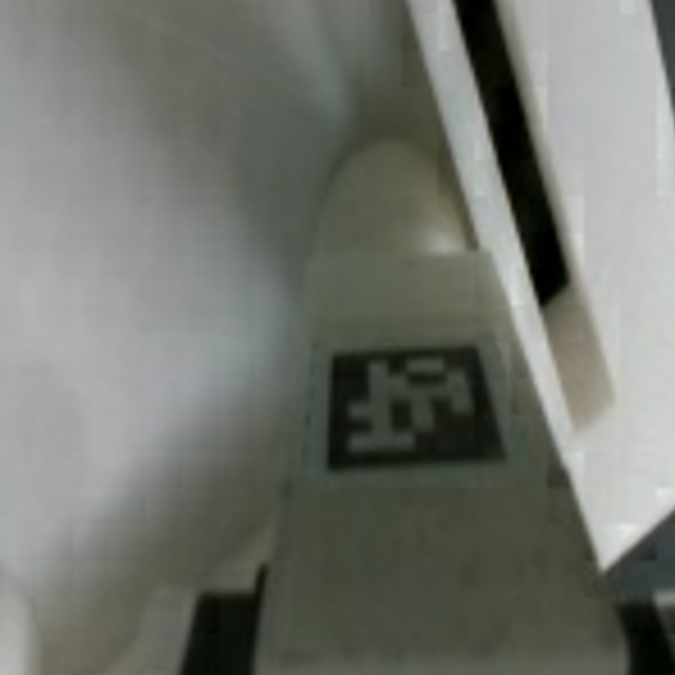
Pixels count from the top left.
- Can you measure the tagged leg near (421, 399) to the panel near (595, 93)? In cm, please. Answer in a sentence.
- The distance from the tagged leg near (421, 399) to the panel near (595, 93) is 5.4 cm.
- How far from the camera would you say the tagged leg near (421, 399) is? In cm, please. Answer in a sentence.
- The range from the camera to the tagged leg near (421, 399) is 8.4 cm.
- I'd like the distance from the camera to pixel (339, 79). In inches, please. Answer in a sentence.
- Looking through the camera, pixel (339, 79) is about 5.6 in away.
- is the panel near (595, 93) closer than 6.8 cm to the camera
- No
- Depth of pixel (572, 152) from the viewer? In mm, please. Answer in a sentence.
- The estimated depth of pixel (572, 152) from the camera is 120 mm.
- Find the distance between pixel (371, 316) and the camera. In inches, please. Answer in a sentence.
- The estimated depth of pixel (371, 316) from the camera is 3.7 in.
